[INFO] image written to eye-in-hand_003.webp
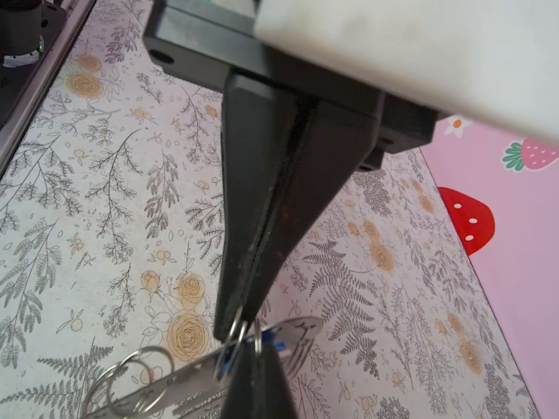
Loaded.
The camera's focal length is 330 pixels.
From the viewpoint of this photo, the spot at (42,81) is 0.343 meters away.
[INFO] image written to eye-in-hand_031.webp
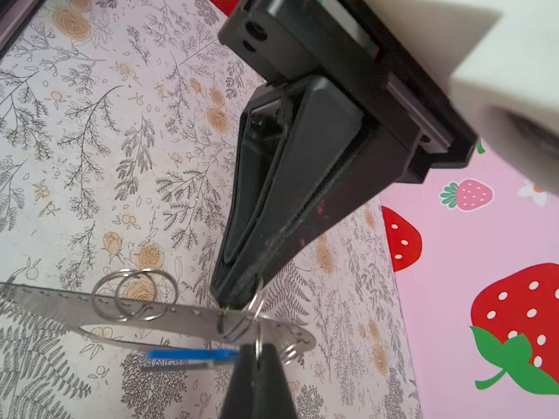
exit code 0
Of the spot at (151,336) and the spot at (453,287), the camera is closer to the spot at (151,336).
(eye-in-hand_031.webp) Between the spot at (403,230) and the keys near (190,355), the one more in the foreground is the keys near (190,355).
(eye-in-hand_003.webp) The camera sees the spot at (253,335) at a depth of 0.119 meters.
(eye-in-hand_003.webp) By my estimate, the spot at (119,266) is 0.299 meters from the camera.
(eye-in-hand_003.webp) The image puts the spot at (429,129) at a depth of 0.120 meters.
